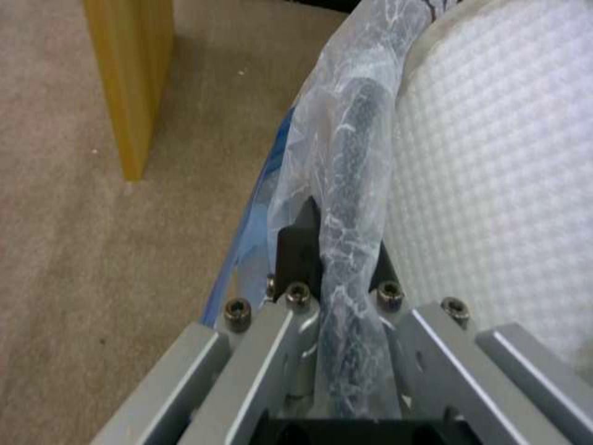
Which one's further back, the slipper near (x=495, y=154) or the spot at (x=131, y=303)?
The spot at (x=131, y=303)

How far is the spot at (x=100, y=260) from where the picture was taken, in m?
0.425m

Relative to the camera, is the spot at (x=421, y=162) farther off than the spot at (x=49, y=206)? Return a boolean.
False

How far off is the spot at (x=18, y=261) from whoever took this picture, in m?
0.400m

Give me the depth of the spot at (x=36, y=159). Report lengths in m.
0.483m

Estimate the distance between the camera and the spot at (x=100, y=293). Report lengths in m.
0.404m

